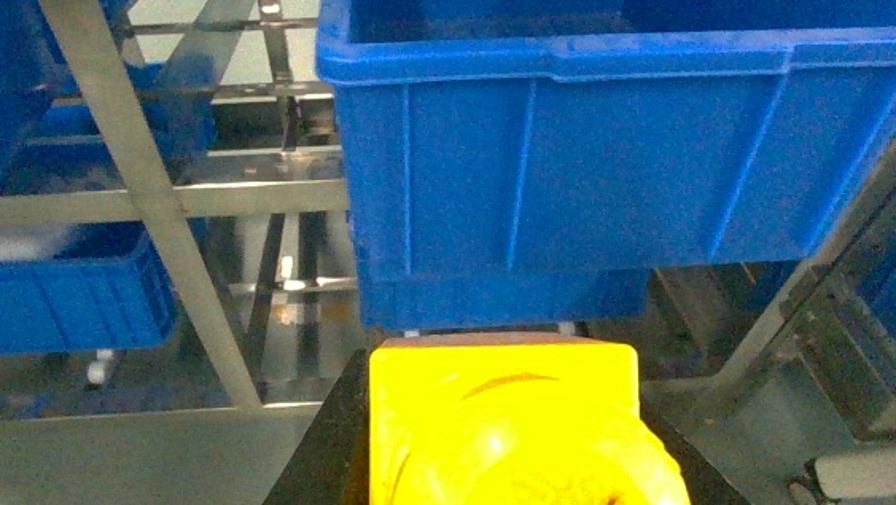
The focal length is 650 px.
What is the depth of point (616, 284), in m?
0.914
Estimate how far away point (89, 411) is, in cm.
84.2
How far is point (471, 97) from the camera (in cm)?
32.6
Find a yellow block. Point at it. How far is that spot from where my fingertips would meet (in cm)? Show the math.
Where the fingertips would meet: pixel (474, 375), depth ≈ 10.0 cm
Yellow block: pixel (522, 497), depth ≈ 6.3 cm
Forward = object depth - fingertip depth = 6.3 - 10.0 = -3.7 cm
Right of the fingertips ≈ 0.2 cm
Down from the fingertips ≈ 0.4 cm
Distance = √(forward² + right² + down²) = √((-3.7)² + 0.2² + 0.4²) = 3.7 cm
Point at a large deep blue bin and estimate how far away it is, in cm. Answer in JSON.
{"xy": [610, 74], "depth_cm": 30.4}
